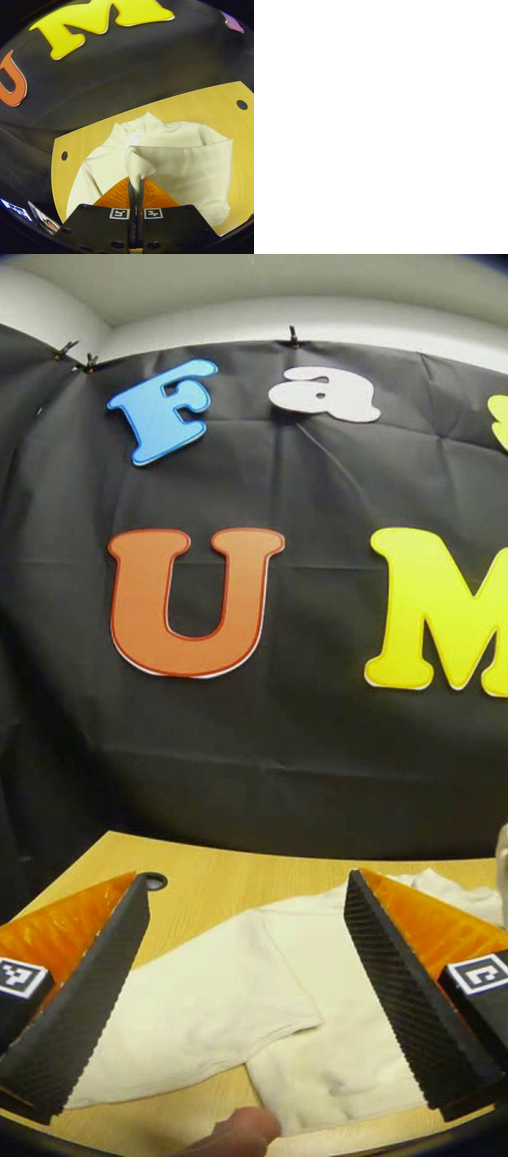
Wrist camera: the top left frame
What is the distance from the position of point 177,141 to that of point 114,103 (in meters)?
0.318

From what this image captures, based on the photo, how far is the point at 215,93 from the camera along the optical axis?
39.1 cm

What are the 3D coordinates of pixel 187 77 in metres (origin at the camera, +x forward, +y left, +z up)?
(0.389, -0.248, 0.240)

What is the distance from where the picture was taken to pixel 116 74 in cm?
37.3

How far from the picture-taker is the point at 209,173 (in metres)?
0.223

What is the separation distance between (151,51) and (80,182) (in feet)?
2.059

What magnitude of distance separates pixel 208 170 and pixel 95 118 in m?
0.540

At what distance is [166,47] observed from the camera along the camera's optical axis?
0.914 feet

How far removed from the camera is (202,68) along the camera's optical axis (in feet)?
1.114

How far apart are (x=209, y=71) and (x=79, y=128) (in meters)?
0.749

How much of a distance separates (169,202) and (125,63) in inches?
16.58

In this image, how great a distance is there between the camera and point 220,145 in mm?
245

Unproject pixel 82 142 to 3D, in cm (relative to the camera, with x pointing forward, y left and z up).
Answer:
(52.8, 22.1, -8.8)

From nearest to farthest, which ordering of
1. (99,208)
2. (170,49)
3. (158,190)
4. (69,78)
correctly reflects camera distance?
(99,208)
(158,190)
(170,49)
(69,78)

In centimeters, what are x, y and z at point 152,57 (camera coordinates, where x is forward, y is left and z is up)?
(32.1, -8.3, 27.4)

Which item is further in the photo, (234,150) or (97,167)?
(97,167)

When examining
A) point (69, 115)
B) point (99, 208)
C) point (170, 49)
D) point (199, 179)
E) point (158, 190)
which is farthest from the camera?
point (69, 115)

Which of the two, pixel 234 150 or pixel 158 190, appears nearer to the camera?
pixel 158 190

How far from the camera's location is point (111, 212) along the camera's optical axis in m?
0.059

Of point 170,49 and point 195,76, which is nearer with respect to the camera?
point 170,49

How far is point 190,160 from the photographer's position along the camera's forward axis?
0.254 meters

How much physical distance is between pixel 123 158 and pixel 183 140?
8.43 inches

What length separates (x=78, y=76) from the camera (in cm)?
35.9
